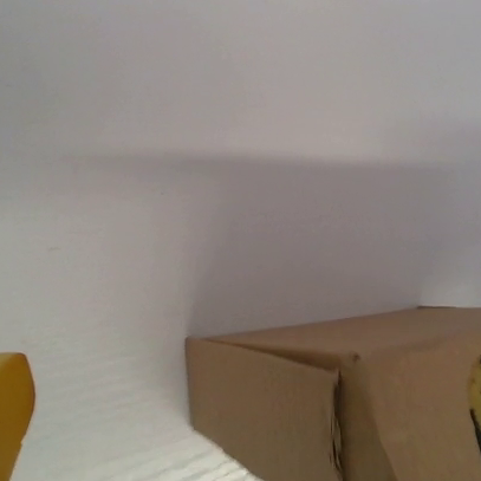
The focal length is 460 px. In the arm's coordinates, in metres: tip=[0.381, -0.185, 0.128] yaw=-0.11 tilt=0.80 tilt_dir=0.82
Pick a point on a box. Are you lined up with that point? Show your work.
Box: pixel (390, 387)
Where the gripper would land, going straight down: (107, 324)
Offset right in the picture ~ 0.060 m
Offset up in the picture ~ -0.013 m
Picture right, in the arm's axes = (cos(yaw), sin(yaw)) = (cos(-0.11), sin(-0.11)) = (0.994, -0.110)
Picture up, in the arm's axes = (-sin(yaw), cos(yaw)) = (0.110, 0.994)
Move = offset right * picture right + offset up * picture up = 0.060 * (0.994, -0.110) + (-0.013) * (0.110, 0.994) = (0.058, -0.020) m
Target = tip + move = (0.381, -0.185) + (0.058, -0.020) = (0.439, -0.205) m
Distance to move = sqrt(0.058**2 + (-0.020)**2) = 0.061 m
Lined up (within 0.02 m)? 0.061 >= 0.02, so no
